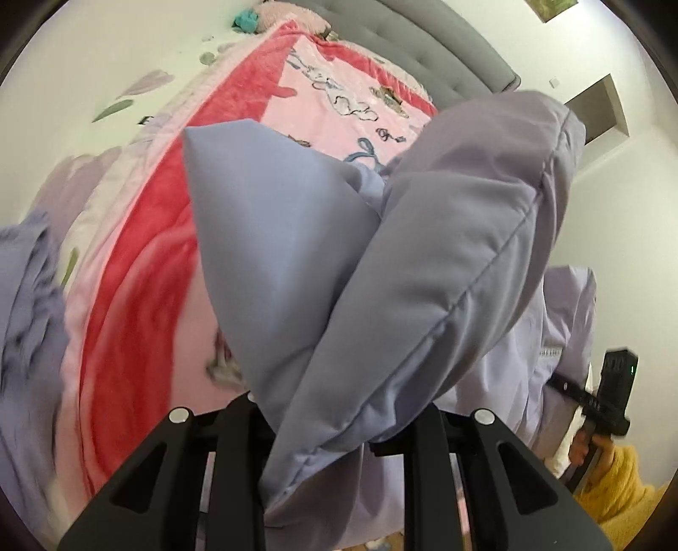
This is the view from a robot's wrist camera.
Query: what depth is the point at column 518, row 472 at
A) 152 mm B) 47 mm C) 275 mm D) 84 mm
Result: B
Query: Depth difference? the point at column 393, row 134 vs. the point at column 484, row 472.
A) 1651 mm B) 391 mm C) 1022 mm D) 632 mm
Result: D
Query: Estimate the camera's range to the point at column 318, row 98.
A) 1726 mm B) 971 mm C) 308 mm D) 547 mm
Result: D
